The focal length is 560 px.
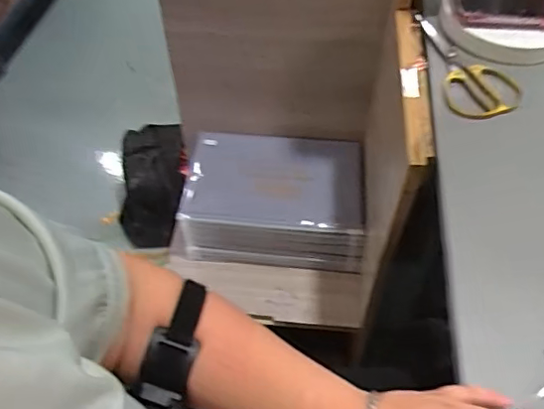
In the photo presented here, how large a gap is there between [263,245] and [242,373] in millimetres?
539

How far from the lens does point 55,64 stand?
179.4cm

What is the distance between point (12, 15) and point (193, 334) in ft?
5.437

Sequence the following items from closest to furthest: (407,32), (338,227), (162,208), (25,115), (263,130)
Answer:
1. (407,32)
2. (338,227)
3. (263,130)
4. (162,208)
5. (25,115)

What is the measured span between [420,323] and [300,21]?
0.578 meters

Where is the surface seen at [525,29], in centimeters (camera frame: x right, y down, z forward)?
(29.7, -20.6, 65.2)

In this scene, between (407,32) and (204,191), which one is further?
(204,191)

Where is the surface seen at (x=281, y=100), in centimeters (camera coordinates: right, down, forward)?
(1.6, -17.5, 93.7)

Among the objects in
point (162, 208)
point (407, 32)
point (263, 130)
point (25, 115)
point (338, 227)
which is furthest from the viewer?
point (25, 115)

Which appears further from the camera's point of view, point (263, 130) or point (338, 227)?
point (263, 130)

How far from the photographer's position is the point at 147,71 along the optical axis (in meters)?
1.721

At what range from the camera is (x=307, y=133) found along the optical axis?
991mm

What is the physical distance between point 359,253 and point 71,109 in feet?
3.857

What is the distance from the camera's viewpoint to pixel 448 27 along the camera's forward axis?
26.54 inches

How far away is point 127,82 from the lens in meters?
1.742

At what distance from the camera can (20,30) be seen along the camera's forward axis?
1.799 m

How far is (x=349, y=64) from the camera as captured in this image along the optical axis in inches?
34.13

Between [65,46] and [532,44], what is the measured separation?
158.5cm

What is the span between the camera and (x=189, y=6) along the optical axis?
0.824 meters

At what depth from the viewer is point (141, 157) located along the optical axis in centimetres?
130.5

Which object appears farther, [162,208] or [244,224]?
[162,208]

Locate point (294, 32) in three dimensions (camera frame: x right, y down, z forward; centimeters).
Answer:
(3.4, -25.9, 83.7)

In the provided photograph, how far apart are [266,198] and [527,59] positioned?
1.430 ft
